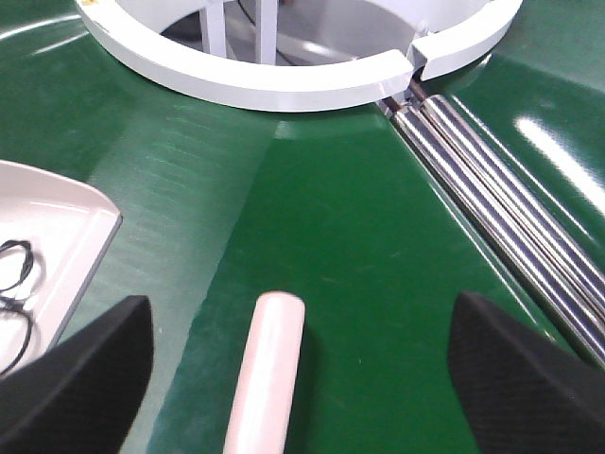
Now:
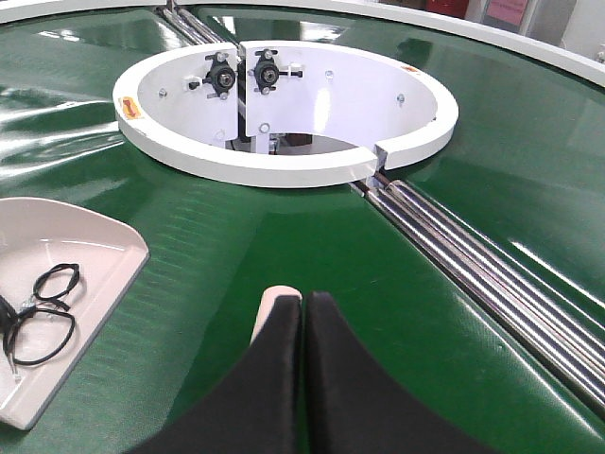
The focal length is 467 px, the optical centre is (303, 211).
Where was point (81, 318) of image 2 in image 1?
[41, 313]
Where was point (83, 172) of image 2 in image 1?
[36, 87]
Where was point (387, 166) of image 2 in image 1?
[424, 76]
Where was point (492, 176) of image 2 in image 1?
[557, 85]
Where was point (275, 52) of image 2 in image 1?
out of view
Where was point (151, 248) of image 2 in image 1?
[124, 207]
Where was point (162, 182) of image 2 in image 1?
[135, 101]
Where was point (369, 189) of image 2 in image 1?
[399, 108]
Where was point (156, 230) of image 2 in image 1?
[129, 178]
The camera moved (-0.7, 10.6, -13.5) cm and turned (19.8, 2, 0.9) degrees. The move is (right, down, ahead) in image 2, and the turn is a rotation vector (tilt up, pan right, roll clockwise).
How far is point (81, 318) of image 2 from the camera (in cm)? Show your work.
Match in image 1: (41, 313)
Lens distortion: small
With the camera's turn undone = (41, 313) rotated by (-19.8, -2, -0.9) degrees = (-21, 515)
Shift in y = 515 - 318 = 197 px
Pixels from centre = 515 - 211 = 304 px
Depth = (focal length * move down - pixels from centre * move ahead) / shift = (467 * 10.6 - 304 * (-13.5)) / 197 = (4950.2 - (-4104)) / 197 = 9054.2 / 197 = 46.0 cm
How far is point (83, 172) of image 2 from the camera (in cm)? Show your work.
Match in image 1: (36, 87)
Lens distortion: small
With the camera's turn undone = (36, 87) rotated by (-19.8, -2, -0.9) degrees = (21, 255)
Shift in y = 255 - 172 = 83 px
Pixels from centre = 255 - 211 = 44 px
Depth = (focal length * move down - pixels from centre * move ahead) / shift = (467 * 10.6 - 44 * (-13.5)) / 83 = (4950.2 - (-594)) / 83 = 5544.2 / 83 = 66.8 cm
